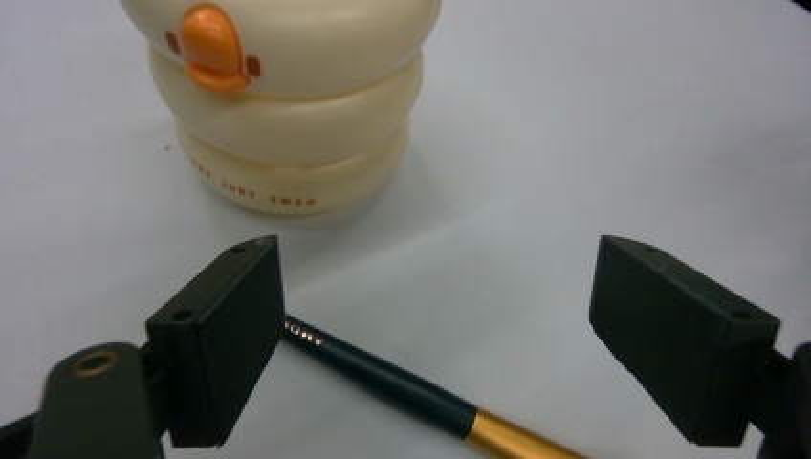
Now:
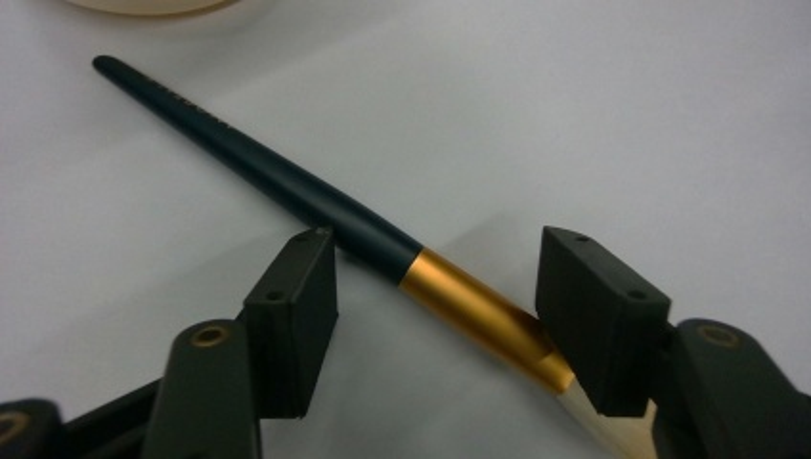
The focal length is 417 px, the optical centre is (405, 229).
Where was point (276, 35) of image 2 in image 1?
[372, 224]
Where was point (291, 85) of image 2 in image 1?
[382, 262]
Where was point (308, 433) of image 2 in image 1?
out of view
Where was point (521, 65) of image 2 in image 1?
[540, 258]
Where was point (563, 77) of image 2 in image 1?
[569, 268]
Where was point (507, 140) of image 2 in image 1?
[532, 314]
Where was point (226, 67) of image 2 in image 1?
[338, 246]
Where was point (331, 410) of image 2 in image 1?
out of view
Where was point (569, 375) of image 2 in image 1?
out of view
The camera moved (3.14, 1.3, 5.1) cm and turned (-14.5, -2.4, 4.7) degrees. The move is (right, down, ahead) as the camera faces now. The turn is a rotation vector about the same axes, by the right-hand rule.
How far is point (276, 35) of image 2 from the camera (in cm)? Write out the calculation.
Match in image 1: (372, 224)
Lens distortion: small
With the camera's turn undone = (372, 224) rotated by (14.5, 2.4, -4.7) degrees = (384, 118)
Parallax in x = 384 - 276 = 108 px
Pixels from centre = 384 - 405 = -21 px
Depth = (focal length × move right - pixels from centre × move ahead) / parallax = (417 × 3.14 - (-21) × 5.1) / 108 = (1309.38 - (-107.1)) / 108 = 1416.48 / 108 = 13.1 cm
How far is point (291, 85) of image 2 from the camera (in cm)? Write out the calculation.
Match in image 1: (382, 262)
Lens distortion: small
With the camera's turn undone = (382, 262) rotated by (14.5, 2.4, -4.7) degrees = (398, 157)
Parallax in x = 398 - 291 = 107 px
Pixels from centre = 398 - 405 = -7 px
Depth = (focal length × move right - pixels from centre × move ahead) / parallax = (417 × 3.14 - (-7) × 5.1) / 107 = (1309.38 - (-35.7)) / 107 = 1345.08 / 107 = 12.6 cm
